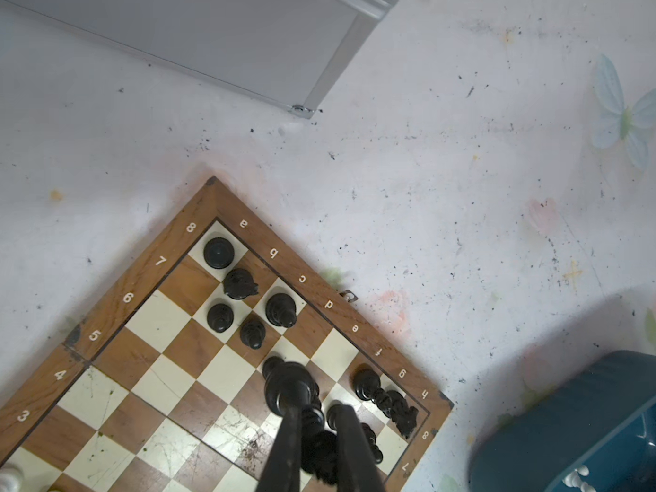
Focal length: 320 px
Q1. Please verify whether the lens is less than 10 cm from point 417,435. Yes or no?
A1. no

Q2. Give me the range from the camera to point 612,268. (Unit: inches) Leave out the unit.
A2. 12.8

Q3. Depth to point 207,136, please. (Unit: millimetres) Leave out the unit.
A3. 205

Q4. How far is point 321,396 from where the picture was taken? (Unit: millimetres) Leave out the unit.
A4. 217

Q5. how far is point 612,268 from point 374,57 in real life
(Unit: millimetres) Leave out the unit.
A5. 305

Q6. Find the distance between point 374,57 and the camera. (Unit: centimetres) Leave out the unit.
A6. 24.0

